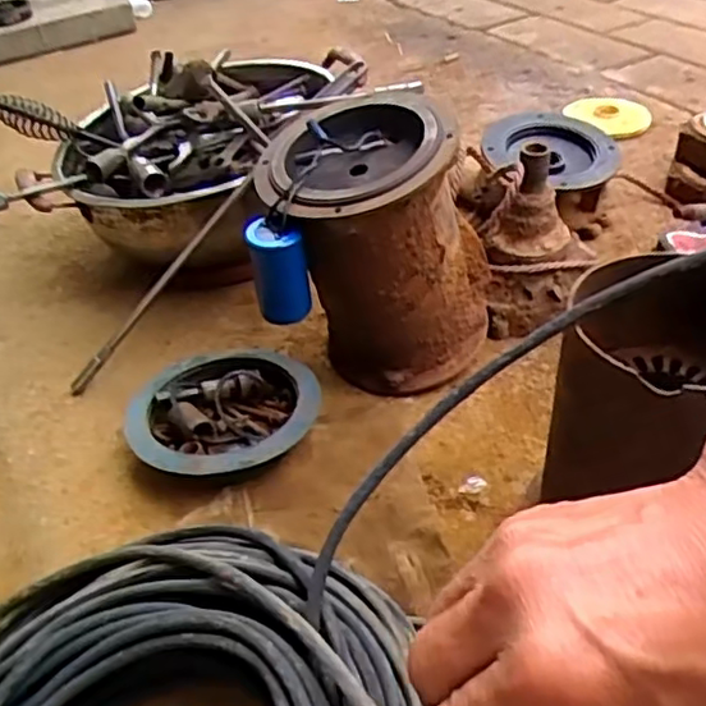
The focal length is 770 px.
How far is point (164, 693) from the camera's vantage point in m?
0.452

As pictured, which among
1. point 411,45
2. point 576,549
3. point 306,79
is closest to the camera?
point 576,549

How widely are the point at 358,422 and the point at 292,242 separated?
167 mm

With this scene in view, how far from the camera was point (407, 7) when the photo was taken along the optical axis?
1614 millimetres

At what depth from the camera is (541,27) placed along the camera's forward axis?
136.6cm

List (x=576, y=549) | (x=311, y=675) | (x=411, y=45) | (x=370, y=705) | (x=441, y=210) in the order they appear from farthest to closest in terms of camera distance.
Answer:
(x=411, y=45) > (x=441, y=210) > (x=311, y=675) > (x=370, y=705) > (x=576, y=549)

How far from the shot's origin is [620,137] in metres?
0.980

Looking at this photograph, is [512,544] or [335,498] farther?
[335,498]

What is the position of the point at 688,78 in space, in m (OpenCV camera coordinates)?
(0.493, -0.403, 1.121)

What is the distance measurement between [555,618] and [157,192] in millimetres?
610

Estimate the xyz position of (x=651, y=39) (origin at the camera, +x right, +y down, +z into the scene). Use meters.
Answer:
(0.502, -0.528, 1.284)

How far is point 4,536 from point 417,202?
400 mm

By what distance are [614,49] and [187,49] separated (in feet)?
2.804

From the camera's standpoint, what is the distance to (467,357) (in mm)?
651

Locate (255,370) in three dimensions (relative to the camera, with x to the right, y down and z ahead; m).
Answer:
(-0.083, 0.015, 0.649)

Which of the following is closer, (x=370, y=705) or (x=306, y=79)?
(x=370, y=705)

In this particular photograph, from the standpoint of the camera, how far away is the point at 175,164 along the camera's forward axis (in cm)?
76.1

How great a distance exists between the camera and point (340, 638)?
1.244 ft

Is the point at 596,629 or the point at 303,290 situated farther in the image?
the point at 303,290

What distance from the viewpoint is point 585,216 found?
31.70 inches

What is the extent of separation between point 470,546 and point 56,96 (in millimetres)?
1425

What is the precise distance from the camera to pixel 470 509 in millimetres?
551

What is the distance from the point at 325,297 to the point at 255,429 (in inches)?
4.73
